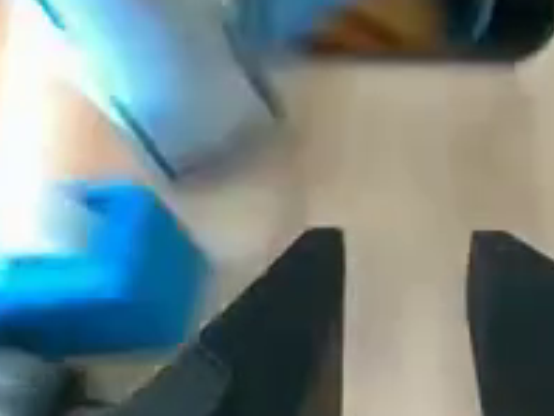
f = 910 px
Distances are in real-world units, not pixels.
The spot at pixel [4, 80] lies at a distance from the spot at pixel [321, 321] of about 48.3 cm.
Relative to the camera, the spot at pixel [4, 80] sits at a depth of 52.9 cm.
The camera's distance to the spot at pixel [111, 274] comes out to 32.6 cm.
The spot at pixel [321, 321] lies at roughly 8.2 cm from the camera.
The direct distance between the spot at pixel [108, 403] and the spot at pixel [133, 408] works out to 29.4 cm.
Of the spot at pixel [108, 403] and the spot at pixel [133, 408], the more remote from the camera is the spot at pixel [108, 403].
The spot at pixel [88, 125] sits 47.1 cm from the camera.
